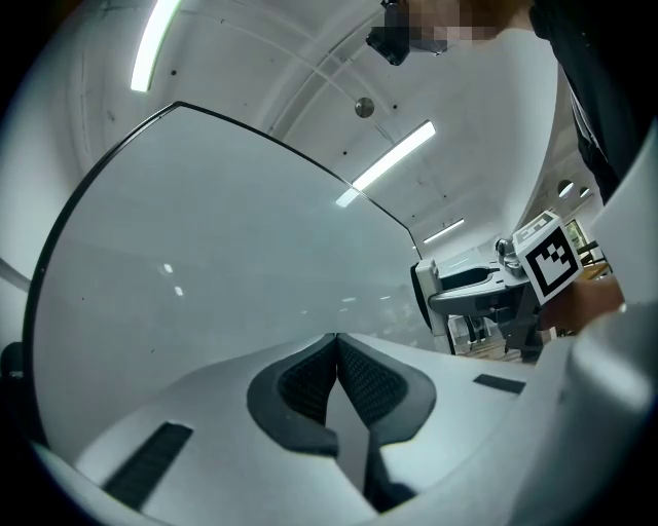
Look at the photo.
**Question:** The spot at (x=336, y=242) vs the spot at (x=407, y=327): is the first one farther from the camera? Write 1 for yes and 0 for no.
**Answer:** 0

**Question:** The spot at (x=440, y=220) vs the spot at (x=267, y=151): is the first one farther from the camera? Write 1 for yes and 0 for no.
**Answer:** 1

**Question:** The spot at (x=195, y=320) vs the spot at (x=276, y=312): is the first one farther from the camera? Write 1 for yes and 0 for no.
**Answer:** 0

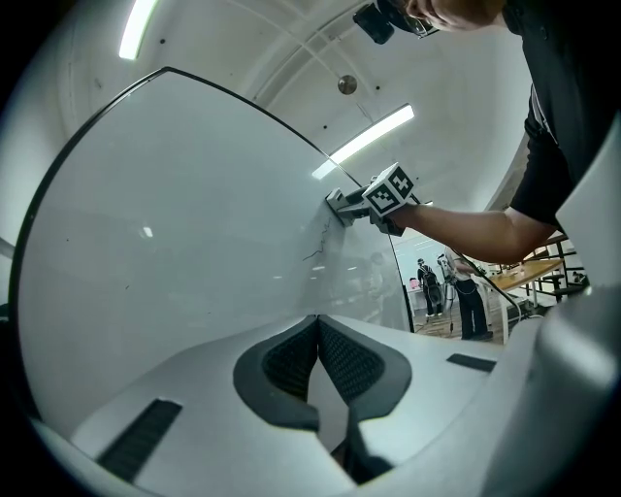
**Question:** The spot at (x=301, y=119) vs the spot at (x=403, y=243): is the first one farther from the camera? Write 1 for yes and 0 for no.
**Answer:** 0

**Question:** The spot at (x=316, y=179) vs the spot at (x=422, y=199): is the first one farther from the camera? Write 1 for yes and 0 for no.
**Answer:** 0

**Question:** The spot at (x=297, y=269) vs the spot at (x=227, y=274): is the first one farther from the camera? Write 1 for yes and 0 for no.
**Answer:** 1

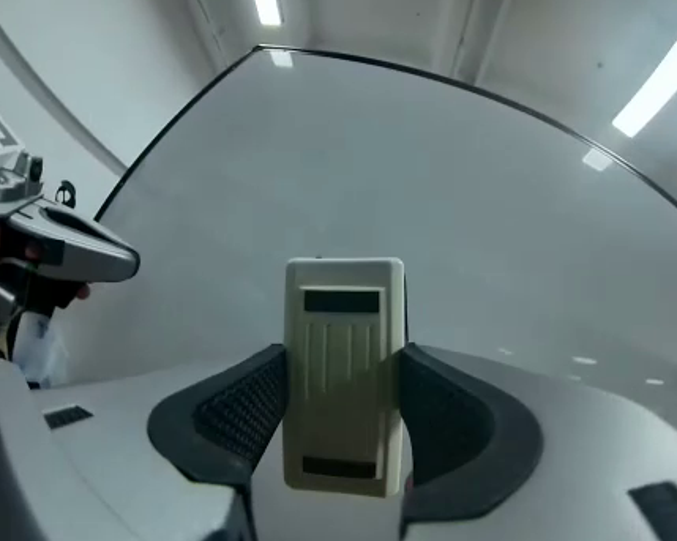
**Question:** The spot at (x=332, y=100) vs the spot at (x=551, y=349): is the first one farther from the camera? Write 1 for yes and 0 for no.
**Answer:** 1

**Question:** The spot at (x=223, y=253) vs the spot at (x=504, y=32): is the first one farther from the camera? Write 1 for yes and 0 for no.
**Answer:** 0

**Question:** The spot at (x=445, y=253) vs the spot at (x=387, y=87): is the first one farther from the camera? Write 1 for yes and 0 for no.
**Answer:** 0

